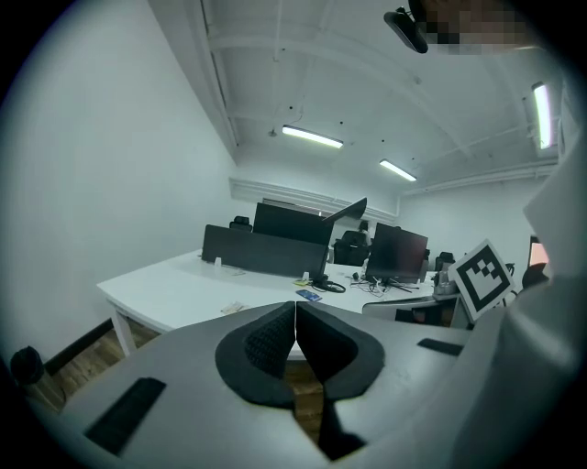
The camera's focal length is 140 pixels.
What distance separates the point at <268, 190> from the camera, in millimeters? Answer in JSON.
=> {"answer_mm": 3616}
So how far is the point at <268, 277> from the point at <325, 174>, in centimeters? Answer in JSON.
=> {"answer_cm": 365.4}
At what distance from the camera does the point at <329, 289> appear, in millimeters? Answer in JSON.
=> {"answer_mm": 782}
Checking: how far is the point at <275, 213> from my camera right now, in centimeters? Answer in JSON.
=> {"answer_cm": 100.8}
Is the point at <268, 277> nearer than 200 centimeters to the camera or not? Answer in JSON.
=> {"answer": true}
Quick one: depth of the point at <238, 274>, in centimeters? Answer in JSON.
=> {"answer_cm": 76.8}
